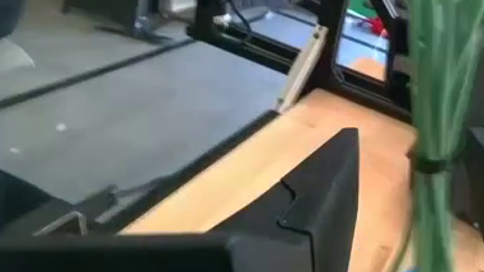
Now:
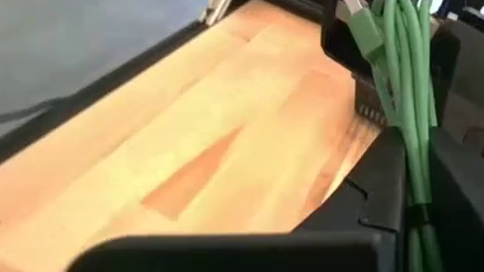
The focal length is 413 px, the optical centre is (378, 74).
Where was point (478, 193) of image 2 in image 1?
on the gripper
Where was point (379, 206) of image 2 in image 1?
on the gripper
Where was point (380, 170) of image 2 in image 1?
on the gripper
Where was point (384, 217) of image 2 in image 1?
on the gripper
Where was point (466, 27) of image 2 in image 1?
moved
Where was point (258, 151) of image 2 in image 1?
hidden
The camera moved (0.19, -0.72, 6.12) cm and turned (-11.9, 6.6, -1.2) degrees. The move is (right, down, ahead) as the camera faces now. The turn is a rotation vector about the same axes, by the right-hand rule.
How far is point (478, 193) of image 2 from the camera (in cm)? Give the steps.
Same point in image 1: it moves with the camera, so can't triangulate
Estimated depth ≈ 6.9 cm
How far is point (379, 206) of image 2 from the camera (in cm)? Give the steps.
Same point in image 1: it moves with the camera, so can't triangulate
Estimated depth ≈ 6.5 cm
